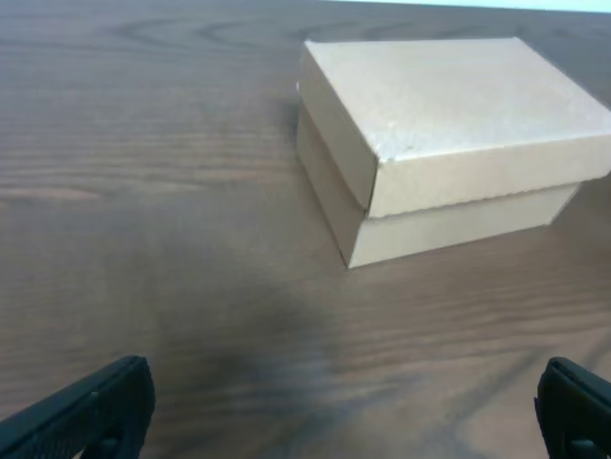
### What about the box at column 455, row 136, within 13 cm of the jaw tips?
no

